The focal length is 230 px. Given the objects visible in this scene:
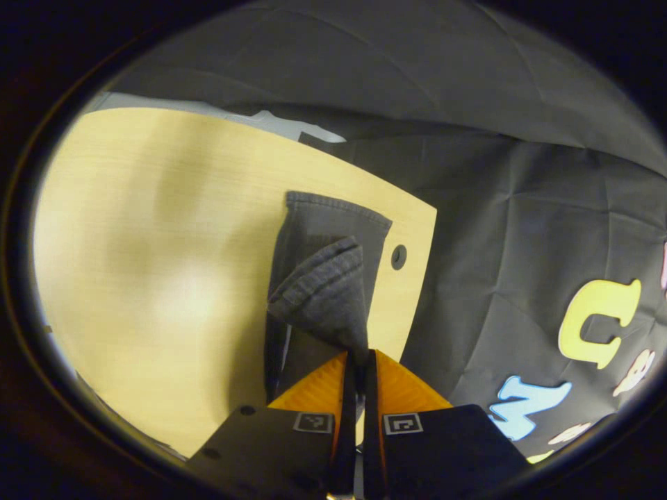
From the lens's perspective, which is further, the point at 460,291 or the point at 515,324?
the point at 460,291

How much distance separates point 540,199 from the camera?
1.721 ft

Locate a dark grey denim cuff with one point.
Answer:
(323, 295)

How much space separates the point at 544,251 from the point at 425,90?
77.2 cm

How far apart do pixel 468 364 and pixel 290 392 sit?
77.8 centimetres

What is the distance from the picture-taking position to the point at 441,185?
0.832 metres

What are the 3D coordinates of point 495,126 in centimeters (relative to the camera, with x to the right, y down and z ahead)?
(64.2, -59.9, 59.4)

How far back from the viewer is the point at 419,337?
0.723 m

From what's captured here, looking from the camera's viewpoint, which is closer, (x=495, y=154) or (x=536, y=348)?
(x=536, y=348)

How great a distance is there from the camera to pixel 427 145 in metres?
0.926

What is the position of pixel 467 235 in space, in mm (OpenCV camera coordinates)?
(486, -62, 705)

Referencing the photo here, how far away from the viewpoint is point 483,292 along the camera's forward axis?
61.0 cm

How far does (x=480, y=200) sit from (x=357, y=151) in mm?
819

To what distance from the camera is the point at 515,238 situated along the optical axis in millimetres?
577

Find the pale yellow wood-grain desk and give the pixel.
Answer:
[147, 243]

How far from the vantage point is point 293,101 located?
768mm

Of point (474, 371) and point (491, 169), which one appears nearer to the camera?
point (474, 371)

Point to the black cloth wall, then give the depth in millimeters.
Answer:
[508,229], 602 millimeters

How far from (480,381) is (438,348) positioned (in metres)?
0.225

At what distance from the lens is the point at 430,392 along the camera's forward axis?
74 mm
